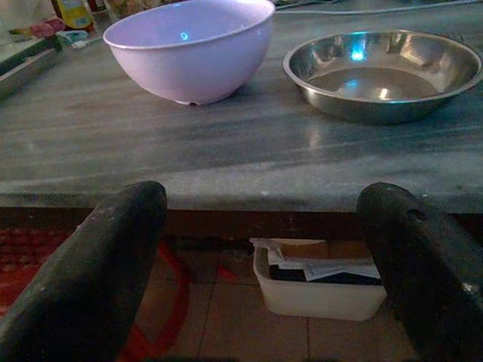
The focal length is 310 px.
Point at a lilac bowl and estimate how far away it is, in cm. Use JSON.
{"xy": [190, 47], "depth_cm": 20.5}
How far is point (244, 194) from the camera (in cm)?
18.8
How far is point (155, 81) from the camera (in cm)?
23.7
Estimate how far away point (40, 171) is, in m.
0.232
